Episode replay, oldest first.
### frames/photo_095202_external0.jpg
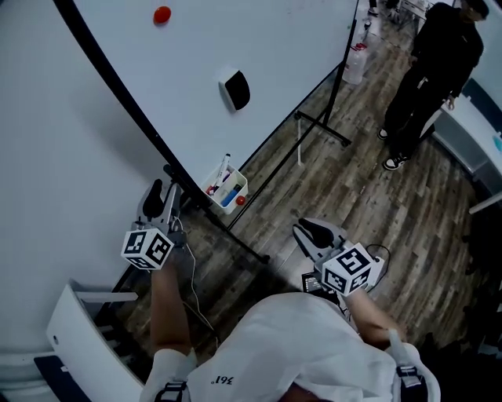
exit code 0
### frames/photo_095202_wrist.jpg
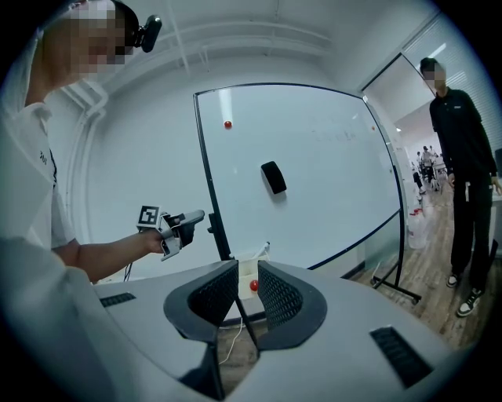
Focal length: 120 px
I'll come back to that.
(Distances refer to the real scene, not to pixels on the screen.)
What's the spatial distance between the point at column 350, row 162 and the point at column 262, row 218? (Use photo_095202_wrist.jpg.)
523 mm
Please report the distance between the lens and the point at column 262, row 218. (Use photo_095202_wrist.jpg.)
416 mm
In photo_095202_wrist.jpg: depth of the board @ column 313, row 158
450 mm
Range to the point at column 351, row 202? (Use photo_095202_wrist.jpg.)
463 mm
